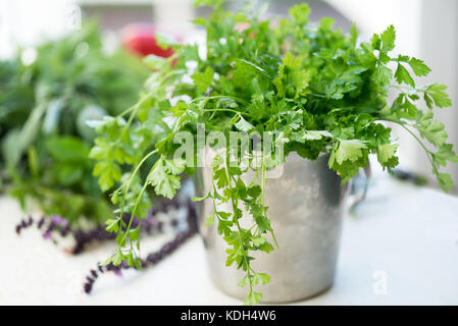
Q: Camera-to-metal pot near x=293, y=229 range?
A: That's 0.412 meters.
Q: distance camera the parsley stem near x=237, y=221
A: The parsley stem near x=237, y=221 sits about 0.362 meters away.
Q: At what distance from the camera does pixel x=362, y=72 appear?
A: Pixel x=362, y=72 sits about 0.397 meters away.
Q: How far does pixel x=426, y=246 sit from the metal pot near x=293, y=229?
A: ~0.153 meters
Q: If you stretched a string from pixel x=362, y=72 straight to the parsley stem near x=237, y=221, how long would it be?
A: About 0.128 meters.
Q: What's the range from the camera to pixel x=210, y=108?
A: About 0.396 meters.
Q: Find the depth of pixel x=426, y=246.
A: 0.505 meters or so.
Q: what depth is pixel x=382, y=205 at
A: Approximately 0.610 meters.
